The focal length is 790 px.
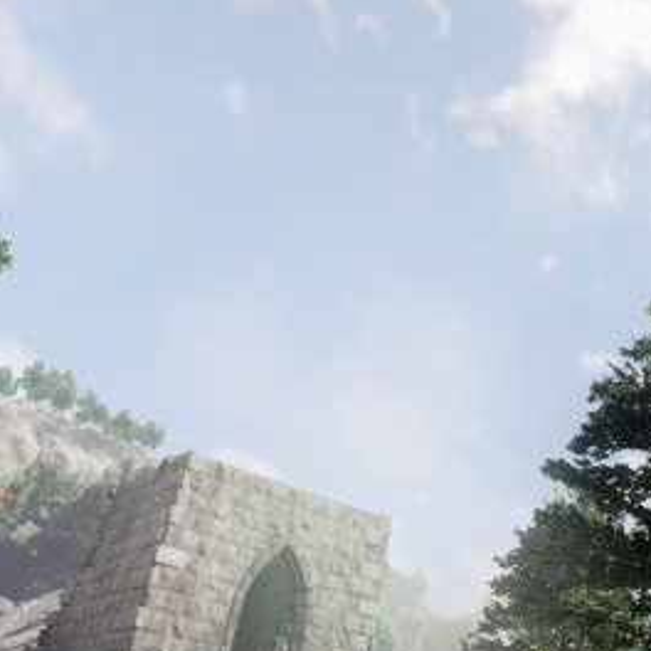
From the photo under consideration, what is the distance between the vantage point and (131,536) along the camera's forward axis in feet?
66.6

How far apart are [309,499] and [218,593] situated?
3128 mm

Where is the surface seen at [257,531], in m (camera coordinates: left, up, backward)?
(1.26, -4.77, -20.03)

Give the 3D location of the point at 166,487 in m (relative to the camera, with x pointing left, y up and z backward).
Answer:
(3.25, -3.58, -19.74)

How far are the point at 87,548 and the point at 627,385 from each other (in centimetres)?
1425

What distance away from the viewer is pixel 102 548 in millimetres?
21573

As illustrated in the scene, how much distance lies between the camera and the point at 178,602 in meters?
18.5

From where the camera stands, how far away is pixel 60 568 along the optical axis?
53.3 meters

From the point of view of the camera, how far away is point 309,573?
2031cm

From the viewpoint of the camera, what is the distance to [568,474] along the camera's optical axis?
44.6 ft

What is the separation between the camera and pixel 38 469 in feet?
187

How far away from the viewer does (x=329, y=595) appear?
20.5 meters

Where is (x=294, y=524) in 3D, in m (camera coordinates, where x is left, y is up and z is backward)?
(0.44, -4.79, -20.60)

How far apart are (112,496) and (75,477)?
158 ft

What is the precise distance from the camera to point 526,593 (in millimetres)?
12478

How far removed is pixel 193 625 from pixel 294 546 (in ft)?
9.43

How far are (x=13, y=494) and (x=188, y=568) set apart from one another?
3949 centimetres
